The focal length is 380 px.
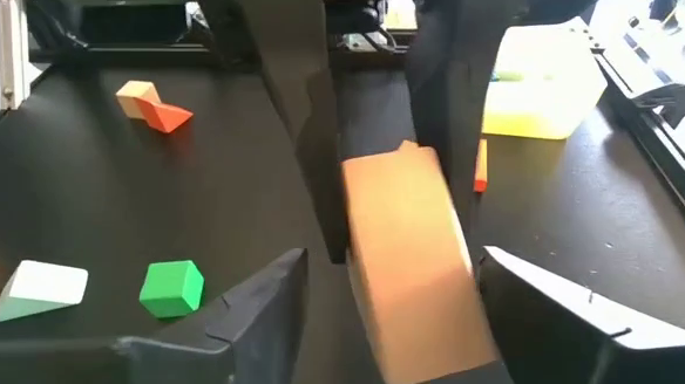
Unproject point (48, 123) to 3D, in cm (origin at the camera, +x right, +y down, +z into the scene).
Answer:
(-34.4, -8.0, 46.1)

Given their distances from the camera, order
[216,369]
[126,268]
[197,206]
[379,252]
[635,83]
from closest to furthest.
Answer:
1. [216,369]
2. [379,252]
3. [126,268]
4. [197,206]
5. [635,83]

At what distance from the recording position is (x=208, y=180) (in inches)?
15.20

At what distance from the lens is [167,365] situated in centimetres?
4.2

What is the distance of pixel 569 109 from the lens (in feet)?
1.237

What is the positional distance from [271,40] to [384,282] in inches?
2.71

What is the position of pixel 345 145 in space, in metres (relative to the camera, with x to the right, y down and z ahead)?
(0.004, -0.050, 0.416)

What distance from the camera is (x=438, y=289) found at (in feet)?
0.329

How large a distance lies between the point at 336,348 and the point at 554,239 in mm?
209

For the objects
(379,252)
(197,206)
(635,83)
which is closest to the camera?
(379,252)

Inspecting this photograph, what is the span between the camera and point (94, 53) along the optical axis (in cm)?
54.1

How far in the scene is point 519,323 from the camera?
8.1 cm

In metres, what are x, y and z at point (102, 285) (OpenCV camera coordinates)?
(-0.190, 0.074, 0.309)

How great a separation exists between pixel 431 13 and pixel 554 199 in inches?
11.86

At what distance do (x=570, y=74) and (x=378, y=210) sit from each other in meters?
0.406

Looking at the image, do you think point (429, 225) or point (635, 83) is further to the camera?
point (635, 83)

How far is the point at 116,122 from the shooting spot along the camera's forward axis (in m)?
0.459

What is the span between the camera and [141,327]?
28.3cm

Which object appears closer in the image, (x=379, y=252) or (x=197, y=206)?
(x=379, y=252)

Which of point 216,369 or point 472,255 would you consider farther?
point 472,255

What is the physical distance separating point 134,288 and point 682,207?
0.491m

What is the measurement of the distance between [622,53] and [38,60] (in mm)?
789

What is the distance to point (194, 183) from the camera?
384 millimetres
